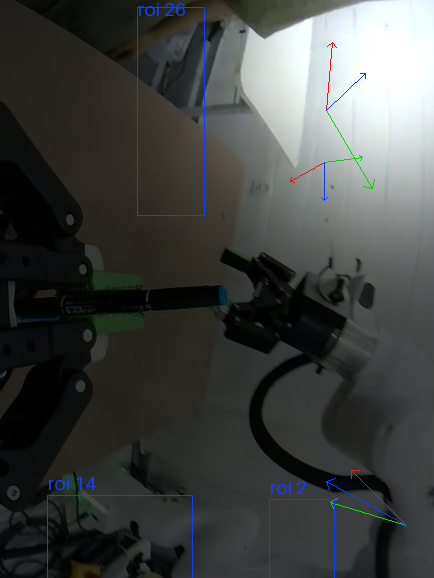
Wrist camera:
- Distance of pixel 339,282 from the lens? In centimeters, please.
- 33.4 cm
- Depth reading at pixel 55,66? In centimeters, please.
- 27.9 cm
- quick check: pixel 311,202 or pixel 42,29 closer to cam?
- pixel 42,29
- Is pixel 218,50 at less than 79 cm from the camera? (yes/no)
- no
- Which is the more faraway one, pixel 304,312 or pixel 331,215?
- pixel 331,215
